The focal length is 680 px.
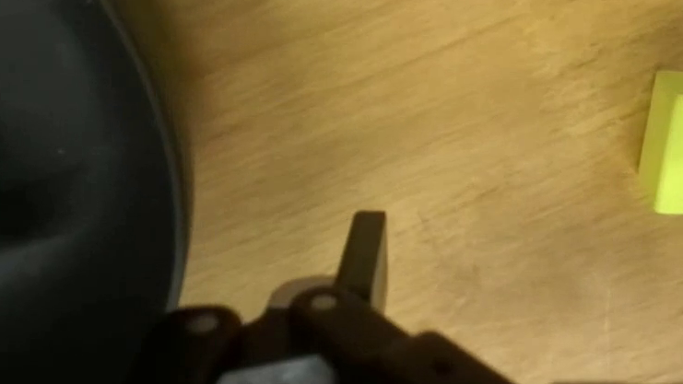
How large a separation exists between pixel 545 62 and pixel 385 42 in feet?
0.155

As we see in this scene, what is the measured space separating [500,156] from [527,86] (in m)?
0.023

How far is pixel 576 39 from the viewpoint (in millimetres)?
188

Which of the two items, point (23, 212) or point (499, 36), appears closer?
point (499, 36)

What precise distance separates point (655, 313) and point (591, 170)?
0.202 feet

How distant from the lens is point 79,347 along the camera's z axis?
0.194 metres

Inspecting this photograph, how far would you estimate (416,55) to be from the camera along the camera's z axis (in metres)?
0.193

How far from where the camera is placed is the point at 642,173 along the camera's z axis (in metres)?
0.198

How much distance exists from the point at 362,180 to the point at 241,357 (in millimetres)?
104

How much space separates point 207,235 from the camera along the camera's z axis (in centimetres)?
21.9

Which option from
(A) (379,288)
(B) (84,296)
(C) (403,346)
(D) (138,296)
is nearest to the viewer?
(C) (403,346)

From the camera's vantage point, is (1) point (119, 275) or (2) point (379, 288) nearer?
(2) point (379, 288)

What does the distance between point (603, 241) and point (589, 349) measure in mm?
43

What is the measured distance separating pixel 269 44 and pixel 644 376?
0.174m

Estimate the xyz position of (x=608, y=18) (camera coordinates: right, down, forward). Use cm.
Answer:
(7.7, -5.0, 18.5)

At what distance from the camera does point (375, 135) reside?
20.3cm

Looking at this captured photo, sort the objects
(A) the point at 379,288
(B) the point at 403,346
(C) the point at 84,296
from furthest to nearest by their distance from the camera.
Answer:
(C) the point at 84,296 > (A) the point at 379,288 > (B) the point at 403,346

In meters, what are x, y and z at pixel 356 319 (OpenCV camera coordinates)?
(0.003, 0.021, 0.113)

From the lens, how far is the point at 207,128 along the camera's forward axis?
0.672ft

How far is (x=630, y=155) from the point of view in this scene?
0.202 meters

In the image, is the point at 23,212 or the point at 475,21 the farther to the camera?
the point at 23,212

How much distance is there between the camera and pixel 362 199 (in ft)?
0.696

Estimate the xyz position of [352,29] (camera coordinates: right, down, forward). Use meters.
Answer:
(0.003, -0.046, 0.191)
